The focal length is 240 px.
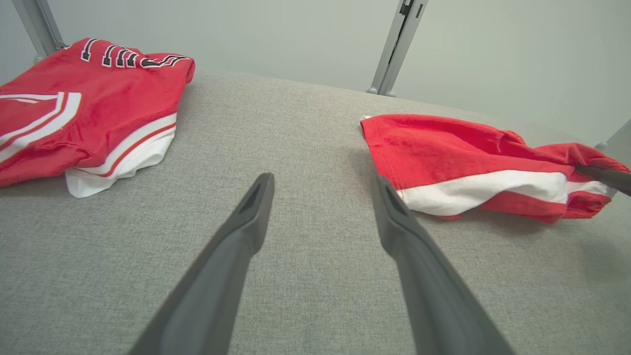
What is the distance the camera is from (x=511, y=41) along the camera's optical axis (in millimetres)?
701

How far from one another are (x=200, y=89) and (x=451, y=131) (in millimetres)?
348

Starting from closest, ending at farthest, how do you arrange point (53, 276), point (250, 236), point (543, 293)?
point (250, 236) < point (53, 276) < point (543, 293)

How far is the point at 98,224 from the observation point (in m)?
0.193

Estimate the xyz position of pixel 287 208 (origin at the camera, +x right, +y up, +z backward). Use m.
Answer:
(-0.026, -0.029, -0.233)

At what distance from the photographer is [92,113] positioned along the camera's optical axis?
0.728 ft

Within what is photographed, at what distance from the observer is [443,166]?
0.785 ft

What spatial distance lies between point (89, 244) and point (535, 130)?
2.391ft

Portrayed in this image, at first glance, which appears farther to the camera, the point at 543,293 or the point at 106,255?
the point at 543,293

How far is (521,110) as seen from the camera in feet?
2.823

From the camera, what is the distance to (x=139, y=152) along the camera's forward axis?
0.754ft

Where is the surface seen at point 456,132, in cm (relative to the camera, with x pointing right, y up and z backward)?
(16.5, 5.3, -28.1)

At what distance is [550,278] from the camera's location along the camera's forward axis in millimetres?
235

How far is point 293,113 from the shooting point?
347 mm

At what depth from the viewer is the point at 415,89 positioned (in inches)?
32.11

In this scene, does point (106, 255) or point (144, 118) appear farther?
point (144, 118)

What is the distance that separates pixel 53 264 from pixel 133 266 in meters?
0.057

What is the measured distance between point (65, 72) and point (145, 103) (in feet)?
0.406

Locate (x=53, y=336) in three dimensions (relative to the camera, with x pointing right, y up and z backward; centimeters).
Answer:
(-16.8, -10.3, -14.5)

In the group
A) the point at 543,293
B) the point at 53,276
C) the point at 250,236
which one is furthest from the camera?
the point at 543,293

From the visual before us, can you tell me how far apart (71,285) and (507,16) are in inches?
40.36

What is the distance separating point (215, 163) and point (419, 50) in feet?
2.432
